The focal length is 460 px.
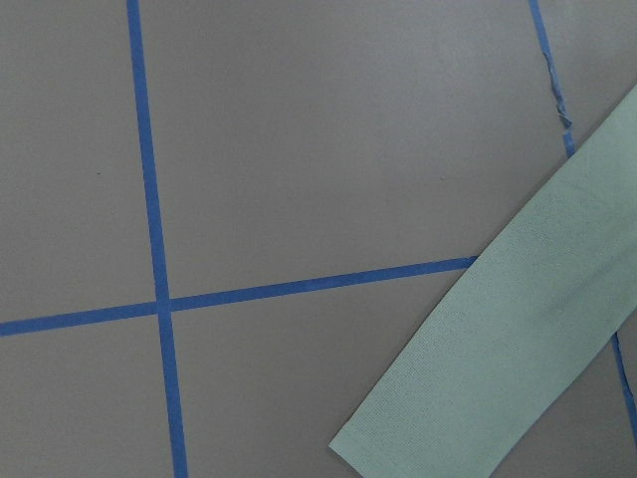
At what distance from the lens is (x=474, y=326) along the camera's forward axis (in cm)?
41.0

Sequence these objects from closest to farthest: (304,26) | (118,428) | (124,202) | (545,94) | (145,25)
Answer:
(118,428) < (124,202) < (145,25) < (304,26) < (545,94)

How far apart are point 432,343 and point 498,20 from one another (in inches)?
13.15

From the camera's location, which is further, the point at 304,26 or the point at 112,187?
the point at 304,26

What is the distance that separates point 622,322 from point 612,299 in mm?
24

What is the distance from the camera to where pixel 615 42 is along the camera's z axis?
0.498 m

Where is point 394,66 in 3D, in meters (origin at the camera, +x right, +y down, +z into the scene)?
(0.072, -0.167, 0.441)

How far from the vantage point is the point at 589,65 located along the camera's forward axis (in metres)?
0.486

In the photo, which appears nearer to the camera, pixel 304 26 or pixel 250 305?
pixel 250 305

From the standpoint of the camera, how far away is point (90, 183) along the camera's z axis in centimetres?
37.1

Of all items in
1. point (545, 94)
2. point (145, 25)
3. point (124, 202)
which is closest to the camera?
point (124, 202)

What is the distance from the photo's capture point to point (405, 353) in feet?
1.292

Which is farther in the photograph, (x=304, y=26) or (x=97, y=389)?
(x=304, y=26)

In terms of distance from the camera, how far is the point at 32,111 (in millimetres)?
372

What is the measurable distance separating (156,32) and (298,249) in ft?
0.740

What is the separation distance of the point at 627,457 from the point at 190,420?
0.388 meters

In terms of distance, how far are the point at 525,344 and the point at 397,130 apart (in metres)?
0.225

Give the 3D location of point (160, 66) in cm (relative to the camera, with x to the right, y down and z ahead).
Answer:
(-13.6, -15.1, 39.8)

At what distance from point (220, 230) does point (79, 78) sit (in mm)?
172

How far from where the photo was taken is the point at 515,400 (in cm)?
40.6

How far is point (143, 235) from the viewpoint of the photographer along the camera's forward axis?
37.2cm

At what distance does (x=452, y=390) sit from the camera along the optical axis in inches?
15.61

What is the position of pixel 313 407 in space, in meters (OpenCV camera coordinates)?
(-0.005, 0.134, 0.374)
